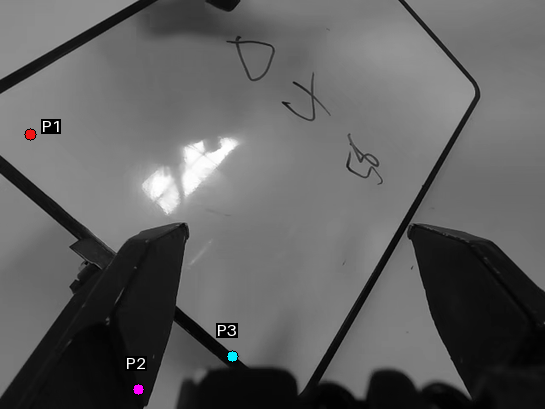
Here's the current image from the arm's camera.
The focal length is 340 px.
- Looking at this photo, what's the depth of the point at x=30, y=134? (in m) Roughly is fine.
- It's roughly 0.12 meters from the lens.
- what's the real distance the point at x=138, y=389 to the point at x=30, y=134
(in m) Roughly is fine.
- My estimate is 0.11 meters.
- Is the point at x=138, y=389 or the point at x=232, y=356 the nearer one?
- Pretty sure it's the point at x=138, y=389.
